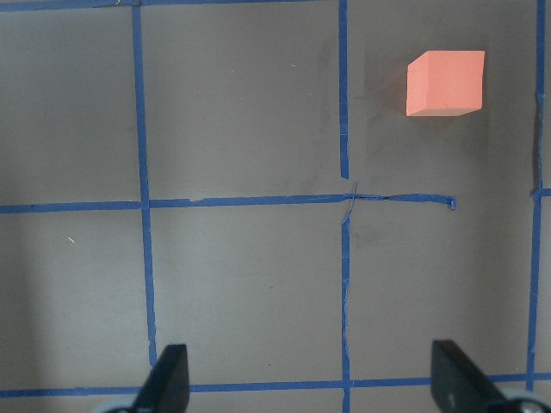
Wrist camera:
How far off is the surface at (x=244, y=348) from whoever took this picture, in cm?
about 50.2 cm
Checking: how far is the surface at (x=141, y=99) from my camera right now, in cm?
about 47.2 cm
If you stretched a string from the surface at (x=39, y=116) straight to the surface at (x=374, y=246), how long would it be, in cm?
about 43.1 cm
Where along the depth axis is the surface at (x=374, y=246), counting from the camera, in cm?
about 49.1 cm
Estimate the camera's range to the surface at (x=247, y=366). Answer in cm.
about 50.4 cm
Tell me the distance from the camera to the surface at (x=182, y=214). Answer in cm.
about 48.5 cm
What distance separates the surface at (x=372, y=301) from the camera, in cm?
about 49.7 cm
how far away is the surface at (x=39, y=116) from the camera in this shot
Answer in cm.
about 47.3 cm
